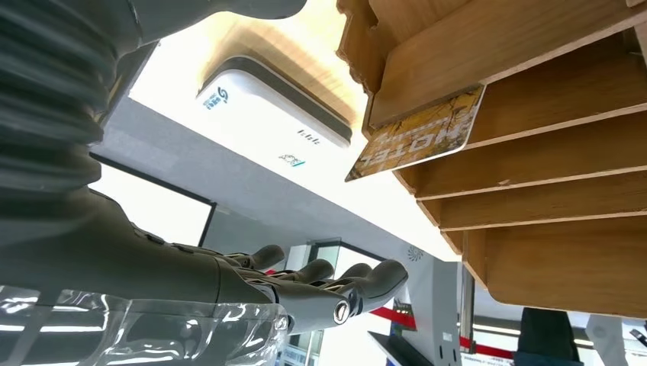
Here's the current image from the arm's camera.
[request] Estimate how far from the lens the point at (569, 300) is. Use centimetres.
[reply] Approximately 16.7 centimetres.
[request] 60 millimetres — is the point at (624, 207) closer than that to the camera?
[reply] No.
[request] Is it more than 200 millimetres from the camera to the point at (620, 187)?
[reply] No.
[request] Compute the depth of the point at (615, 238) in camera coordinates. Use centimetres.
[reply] Approximately 16.4 centimetres.
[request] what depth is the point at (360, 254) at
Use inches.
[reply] Approximately 151.8 inches.
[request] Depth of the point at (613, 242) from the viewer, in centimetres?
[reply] Approximately 16.4 centimetres.
